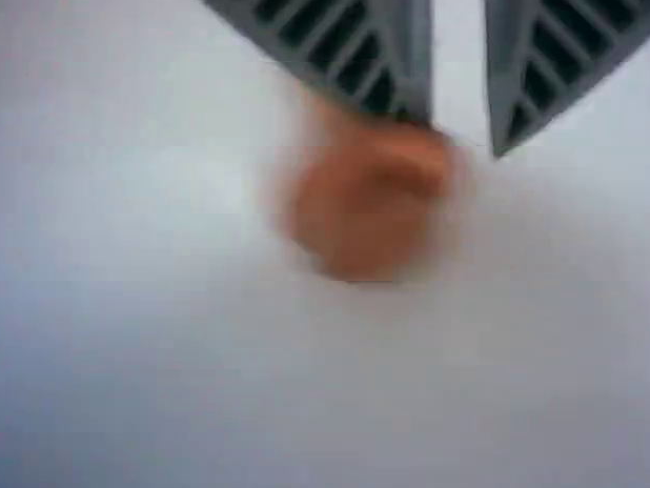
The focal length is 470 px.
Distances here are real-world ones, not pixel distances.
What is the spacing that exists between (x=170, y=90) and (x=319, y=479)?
0.439 ft

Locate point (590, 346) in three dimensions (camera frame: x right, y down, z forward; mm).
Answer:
(66, 26, 119)

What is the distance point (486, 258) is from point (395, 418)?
6.0 centimetres

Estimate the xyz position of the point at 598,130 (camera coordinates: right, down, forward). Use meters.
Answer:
(0.055, -0.023, 0.096)

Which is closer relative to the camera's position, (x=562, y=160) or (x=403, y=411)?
(x=562, y=160)

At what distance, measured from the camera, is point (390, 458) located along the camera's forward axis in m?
0.152

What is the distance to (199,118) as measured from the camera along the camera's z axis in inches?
4.50

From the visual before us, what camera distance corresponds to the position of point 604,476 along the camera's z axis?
0.136m

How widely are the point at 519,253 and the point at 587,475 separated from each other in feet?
0.250

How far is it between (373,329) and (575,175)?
63 millimetres

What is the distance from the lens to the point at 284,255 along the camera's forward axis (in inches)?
4.98

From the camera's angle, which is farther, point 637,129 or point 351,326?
point 351,326

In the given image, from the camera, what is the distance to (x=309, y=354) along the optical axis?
14.0cm

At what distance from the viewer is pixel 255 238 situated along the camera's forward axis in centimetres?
12.6

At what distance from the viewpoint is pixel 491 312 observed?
0.120 m

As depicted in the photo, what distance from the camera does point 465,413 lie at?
137 millimetres

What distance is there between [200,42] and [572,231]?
0.304 feet

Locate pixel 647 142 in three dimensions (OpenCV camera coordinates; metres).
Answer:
(0.064, -0.020, 0.095)

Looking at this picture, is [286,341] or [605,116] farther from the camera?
[286,341]

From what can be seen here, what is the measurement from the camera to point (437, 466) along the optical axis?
149 mm

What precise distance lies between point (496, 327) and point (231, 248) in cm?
7.3
